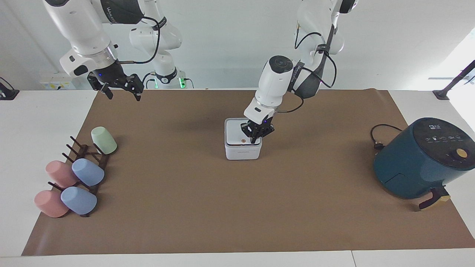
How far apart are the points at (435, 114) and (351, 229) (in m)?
0.834
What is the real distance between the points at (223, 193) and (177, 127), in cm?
40.3
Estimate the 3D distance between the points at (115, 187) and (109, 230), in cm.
16.5
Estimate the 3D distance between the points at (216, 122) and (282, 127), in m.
0.325
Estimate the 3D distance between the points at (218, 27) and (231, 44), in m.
0.160
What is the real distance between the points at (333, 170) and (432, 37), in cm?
160.3
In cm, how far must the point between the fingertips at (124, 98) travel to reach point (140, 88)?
8.7
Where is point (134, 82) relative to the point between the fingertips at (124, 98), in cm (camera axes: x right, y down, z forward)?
7.1, -3.3, -8.7
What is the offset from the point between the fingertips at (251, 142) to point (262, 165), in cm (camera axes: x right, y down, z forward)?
5.2, 10.4, 9.0
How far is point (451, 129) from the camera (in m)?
0.789
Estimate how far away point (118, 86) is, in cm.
66.8
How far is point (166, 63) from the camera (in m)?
1.209
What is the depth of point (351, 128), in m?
1.108
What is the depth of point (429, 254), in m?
0.795
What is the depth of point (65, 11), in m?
0.455
